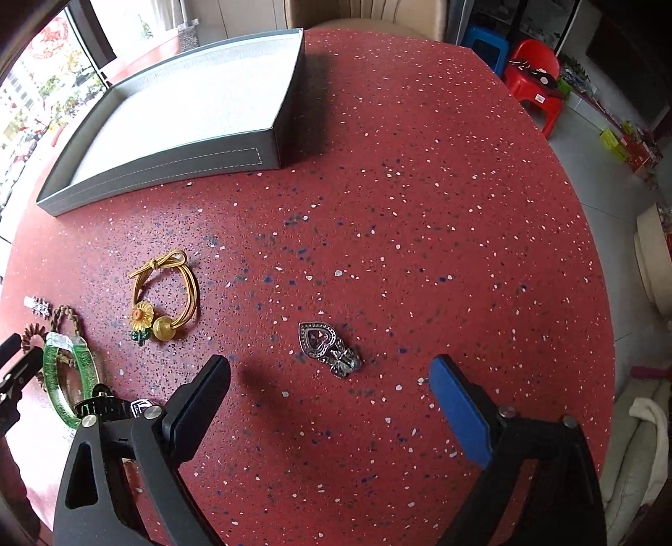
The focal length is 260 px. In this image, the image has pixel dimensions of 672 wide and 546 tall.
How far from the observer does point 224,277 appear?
0.14 meters

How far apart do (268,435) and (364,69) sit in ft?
1.05

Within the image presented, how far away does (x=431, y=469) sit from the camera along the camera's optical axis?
106mm

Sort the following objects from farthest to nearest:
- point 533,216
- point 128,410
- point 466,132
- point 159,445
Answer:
point 466,132
point 533,216
point 128,410
point 159,445

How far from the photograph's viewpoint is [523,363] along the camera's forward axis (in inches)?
4.74

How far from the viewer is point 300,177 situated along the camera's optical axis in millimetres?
152

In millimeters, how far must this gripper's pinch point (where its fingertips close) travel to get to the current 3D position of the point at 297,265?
52

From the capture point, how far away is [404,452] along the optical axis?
4.31 inches

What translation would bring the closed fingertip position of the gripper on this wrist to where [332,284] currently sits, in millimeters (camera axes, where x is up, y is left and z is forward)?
(37, -1, 4)

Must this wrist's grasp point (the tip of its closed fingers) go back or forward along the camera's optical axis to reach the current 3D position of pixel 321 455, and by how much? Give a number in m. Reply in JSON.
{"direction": "back", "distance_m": 0.019}

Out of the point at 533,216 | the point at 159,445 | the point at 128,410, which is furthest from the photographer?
the point at 533,216

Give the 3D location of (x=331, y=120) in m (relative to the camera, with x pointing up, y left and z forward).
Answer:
(0.128, -0.002, 0.169)

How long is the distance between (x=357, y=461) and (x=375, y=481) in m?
0.02

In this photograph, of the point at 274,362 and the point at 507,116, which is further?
the point at 507,116

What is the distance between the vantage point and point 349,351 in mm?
119

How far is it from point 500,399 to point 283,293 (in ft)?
0.45

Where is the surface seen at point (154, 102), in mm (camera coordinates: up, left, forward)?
(213, 203, 189)

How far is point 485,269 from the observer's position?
0.14 metres

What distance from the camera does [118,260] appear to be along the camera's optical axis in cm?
13.9

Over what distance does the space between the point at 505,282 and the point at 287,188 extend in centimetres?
14.8

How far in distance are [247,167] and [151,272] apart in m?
0.09

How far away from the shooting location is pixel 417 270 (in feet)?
0.45

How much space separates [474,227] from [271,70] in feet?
0.81

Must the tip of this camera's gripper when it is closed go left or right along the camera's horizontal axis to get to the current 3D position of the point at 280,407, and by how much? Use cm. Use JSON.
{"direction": "left", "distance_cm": 2.5}

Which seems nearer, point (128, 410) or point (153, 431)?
point (153, 431)

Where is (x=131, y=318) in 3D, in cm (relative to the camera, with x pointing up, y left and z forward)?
(-1.8, 11.6, 11.8)
